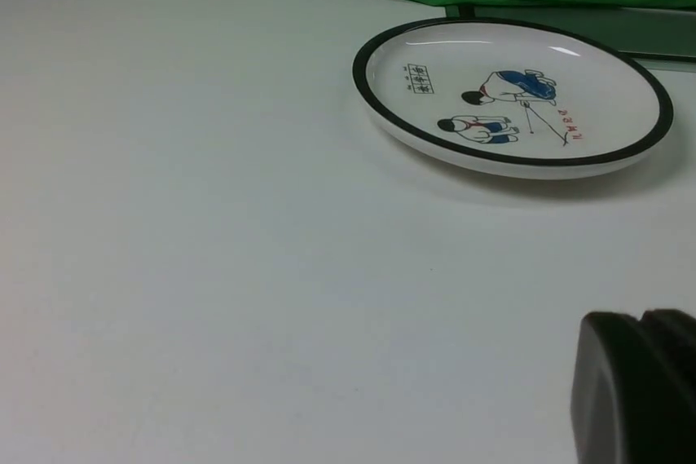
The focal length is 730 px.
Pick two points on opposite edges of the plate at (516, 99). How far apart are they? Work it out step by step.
Physical size ≈ 18.2 cm
Edge pixels: (354, 76), (671, 121)
Apparent size = √((671 - 354)² + (121 - 76)²) = 320 px
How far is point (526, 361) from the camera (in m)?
0.294
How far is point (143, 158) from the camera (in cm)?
39.6
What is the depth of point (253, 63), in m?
0.497
